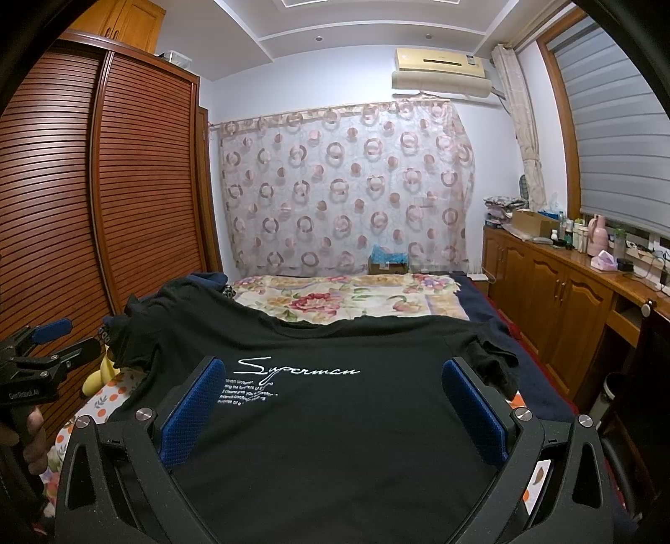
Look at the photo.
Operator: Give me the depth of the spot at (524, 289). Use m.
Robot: I'd estimate 1.345 metres.
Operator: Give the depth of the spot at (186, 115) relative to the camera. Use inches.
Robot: Around 40.1 inches.
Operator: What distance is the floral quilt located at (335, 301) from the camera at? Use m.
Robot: The floral quilt located at (335, 301) sits about 1.251 metres away.
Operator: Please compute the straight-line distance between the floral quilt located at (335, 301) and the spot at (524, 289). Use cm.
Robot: About 122.3 centimetres apart.
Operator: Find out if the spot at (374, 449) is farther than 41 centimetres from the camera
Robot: no
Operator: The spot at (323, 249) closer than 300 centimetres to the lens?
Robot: yes
